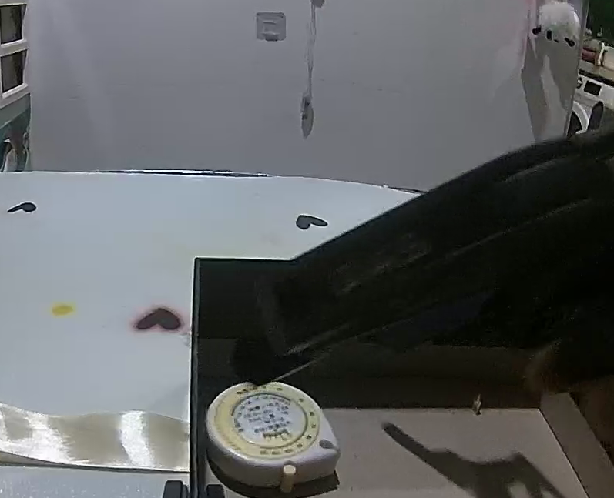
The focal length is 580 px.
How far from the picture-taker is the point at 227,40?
105.0 cm

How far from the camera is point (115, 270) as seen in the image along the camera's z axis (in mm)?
379

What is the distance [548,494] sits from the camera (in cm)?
24.1

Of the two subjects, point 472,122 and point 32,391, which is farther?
point 472,122

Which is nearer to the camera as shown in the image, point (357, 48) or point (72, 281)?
point (72, 281)

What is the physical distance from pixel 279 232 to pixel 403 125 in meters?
0.759

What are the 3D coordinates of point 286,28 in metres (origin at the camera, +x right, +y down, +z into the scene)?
(-0.023, -0.427, 1.052)

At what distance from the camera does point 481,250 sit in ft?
0.423

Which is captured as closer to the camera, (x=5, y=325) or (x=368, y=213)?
(x=5, y=325)

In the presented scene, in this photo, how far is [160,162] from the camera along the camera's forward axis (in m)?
1.126

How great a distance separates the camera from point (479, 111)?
115.2cm

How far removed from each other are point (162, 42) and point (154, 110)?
0.139 m

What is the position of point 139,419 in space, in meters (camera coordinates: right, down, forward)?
(-0.078, 0.079, 0.252)

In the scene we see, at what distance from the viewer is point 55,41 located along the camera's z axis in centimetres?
100.0

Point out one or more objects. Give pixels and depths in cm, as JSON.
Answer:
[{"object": "tape measure", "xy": [272, 430], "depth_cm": 23.2}, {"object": "shiny cream strip", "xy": [60, 436], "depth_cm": 23.0}]

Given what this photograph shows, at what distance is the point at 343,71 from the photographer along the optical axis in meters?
1.098

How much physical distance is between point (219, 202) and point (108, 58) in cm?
68.3

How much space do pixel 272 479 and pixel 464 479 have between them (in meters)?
0.092
